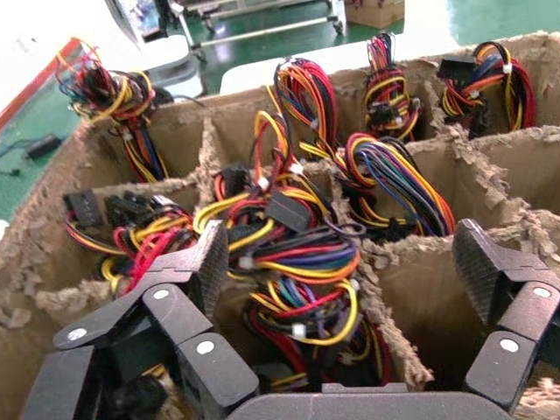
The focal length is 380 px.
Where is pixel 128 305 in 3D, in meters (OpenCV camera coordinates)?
(-0.040, 0.026, 0.106)

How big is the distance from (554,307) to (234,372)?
0.079 m

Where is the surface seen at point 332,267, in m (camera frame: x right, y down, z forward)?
(0.024, 0.026, 0.174)

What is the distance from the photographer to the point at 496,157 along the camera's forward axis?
0.800 feet

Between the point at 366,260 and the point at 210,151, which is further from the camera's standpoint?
the point at 210,151

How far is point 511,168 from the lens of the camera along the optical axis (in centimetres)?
25.0

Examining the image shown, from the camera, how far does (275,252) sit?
180 mm

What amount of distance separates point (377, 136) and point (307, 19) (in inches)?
130.60

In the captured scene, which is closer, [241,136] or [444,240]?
[444,240]

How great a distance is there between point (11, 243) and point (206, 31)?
3.640m

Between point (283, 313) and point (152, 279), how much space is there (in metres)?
0.079

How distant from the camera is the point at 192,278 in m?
0.118

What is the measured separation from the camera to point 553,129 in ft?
0.763

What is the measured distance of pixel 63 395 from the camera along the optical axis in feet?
0.251

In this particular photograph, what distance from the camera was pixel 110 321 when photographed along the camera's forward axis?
0.325 feet

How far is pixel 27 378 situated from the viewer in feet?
0.710

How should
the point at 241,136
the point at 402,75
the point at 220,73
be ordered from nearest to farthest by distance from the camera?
the point at 402,75 → the point at 241,136 → the point at 220,73

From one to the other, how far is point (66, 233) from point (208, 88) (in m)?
2.610

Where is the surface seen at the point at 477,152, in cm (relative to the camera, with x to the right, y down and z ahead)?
(12.8, -3.7, 23.7)

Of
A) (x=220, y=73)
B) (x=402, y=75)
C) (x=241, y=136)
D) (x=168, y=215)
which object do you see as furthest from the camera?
(x=220, y=73)

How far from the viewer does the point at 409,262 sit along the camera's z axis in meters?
0.197

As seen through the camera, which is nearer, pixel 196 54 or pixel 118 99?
pixel 118 99

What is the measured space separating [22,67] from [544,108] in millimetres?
4011
